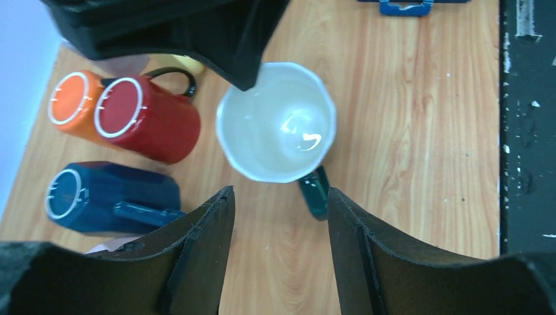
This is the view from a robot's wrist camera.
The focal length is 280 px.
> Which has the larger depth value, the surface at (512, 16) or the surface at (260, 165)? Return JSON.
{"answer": "surface at (512, 16)"}
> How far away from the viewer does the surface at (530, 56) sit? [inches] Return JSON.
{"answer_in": 9.5}
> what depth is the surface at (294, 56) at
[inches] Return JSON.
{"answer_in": 13.3}
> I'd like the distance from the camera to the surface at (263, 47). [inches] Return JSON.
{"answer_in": 6.7}
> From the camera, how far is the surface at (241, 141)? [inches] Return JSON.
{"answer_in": 8.3}
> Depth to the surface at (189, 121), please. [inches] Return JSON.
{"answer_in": 13.6}
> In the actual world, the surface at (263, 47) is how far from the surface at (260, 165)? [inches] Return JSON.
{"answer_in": 3.2}
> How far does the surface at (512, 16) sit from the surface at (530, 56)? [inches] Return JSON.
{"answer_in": 1.7}
